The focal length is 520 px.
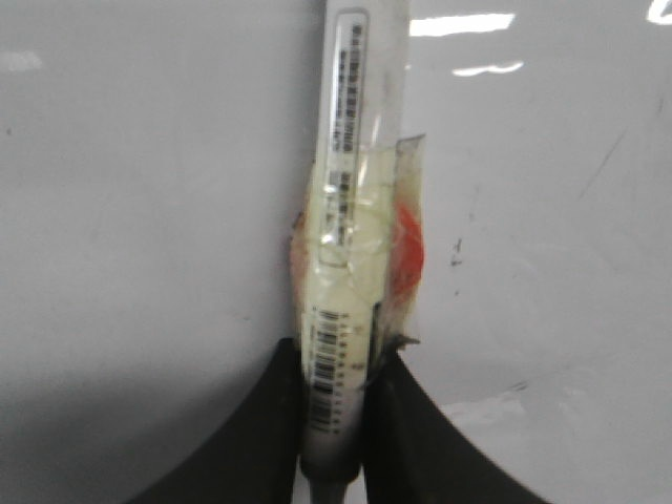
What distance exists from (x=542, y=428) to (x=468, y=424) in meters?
0.020

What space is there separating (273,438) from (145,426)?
0.065 m

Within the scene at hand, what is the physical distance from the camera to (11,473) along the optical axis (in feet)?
0.418

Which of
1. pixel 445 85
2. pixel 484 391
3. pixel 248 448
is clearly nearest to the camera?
pixel 248 448

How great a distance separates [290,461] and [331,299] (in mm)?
27

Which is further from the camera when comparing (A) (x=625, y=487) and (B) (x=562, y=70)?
(A) (x=625, y=487)

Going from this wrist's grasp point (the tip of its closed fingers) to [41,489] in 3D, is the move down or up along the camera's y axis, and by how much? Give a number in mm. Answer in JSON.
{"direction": "down", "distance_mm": 31}

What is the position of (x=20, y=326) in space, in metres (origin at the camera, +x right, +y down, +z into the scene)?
(-0.070, 0.021, 0.116)

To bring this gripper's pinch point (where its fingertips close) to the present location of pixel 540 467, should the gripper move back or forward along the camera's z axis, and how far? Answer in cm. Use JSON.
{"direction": "forward", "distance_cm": 2.5}

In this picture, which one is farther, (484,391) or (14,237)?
(484,391)

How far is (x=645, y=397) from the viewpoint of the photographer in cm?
13.7

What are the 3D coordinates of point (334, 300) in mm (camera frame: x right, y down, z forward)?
(0, 12, 91)

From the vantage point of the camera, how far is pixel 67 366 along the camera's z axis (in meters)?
0.120

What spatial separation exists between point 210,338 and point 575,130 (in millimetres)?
93

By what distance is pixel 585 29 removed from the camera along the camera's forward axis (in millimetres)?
105

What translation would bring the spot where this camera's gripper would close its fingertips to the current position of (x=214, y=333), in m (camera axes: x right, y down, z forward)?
(-0.028, -0.009, 0.004)

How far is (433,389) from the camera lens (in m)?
0.130

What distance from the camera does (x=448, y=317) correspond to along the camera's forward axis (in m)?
0.123

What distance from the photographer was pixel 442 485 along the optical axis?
0.214 ft

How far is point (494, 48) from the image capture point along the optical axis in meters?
0.105

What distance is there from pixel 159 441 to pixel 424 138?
9.6 centimetres

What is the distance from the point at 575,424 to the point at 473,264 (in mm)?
57

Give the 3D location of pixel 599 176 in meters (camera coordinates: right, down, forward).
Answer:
(0.058, -0.012, 0.115)

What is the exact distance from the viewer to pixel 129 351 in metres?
0.120

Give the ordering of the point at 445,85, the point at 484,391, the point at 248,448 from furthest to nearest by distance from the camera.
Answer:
the point at 484,391
the point at 445,85
the point at 248,448

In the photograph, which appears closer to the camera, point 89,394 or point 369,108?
point 369,108

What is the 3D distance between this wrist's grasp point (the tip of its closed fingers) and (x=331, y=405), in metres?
0.021
